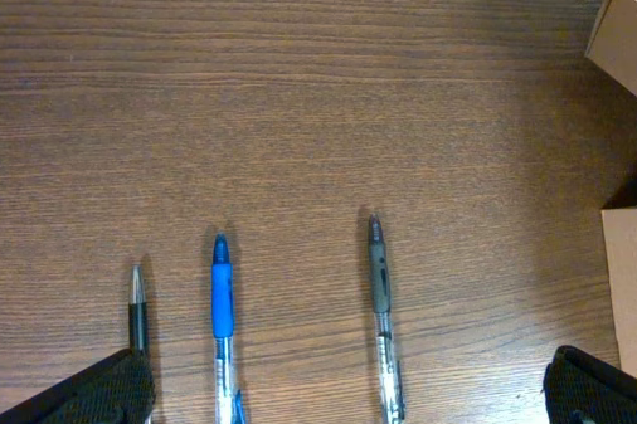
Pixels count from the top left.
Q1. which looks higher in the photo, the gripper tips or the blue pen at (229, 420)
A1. the gripper tips

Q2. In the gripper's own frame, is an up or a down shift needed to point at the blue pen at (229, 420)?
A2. down

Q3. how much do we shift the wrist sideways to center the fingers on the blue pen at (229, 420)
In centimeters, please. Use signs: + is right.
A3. -7.0

